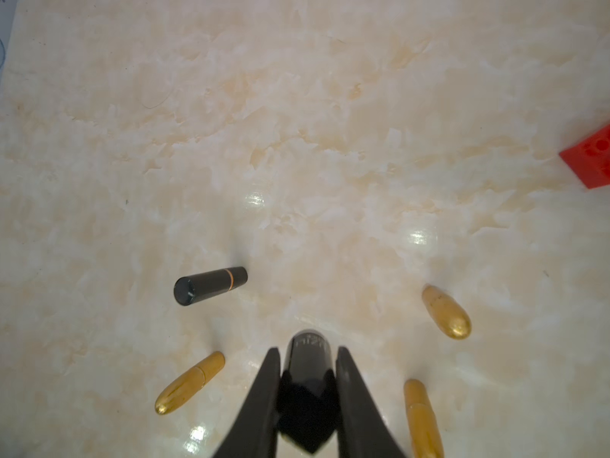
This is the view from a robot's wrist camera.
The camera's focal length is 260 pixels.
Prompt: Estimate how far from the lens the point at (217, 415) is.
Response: I'd say 269 mm.

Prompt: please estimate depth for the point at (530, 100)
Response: The point at (530, 100) sits about 200 mm away.

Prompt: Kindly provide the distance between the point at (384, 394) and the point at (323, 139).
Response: Just about 220 mm.

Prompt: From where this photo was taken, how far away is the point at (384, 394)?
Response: Approximately 223 mm.

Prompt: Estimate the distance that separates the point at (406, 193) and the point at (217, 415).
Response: 277 mm or so.

